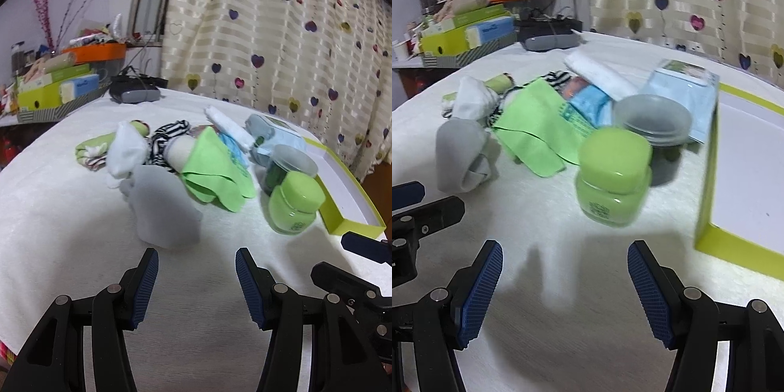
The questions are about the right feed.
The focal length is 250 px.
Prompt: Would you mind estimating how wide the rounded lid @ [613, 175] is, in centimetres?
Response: approx. 4.8 centimetres

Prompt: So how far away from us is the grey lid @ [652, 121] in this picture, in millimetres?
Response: approx. 189 millimetres

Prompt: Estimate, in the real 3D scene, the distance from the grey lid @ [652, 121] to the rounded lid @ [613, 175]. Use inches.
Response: approx. 2.9 inches

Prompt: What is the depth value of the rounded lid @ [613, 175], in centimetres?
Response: approx. 15.0 centimetres

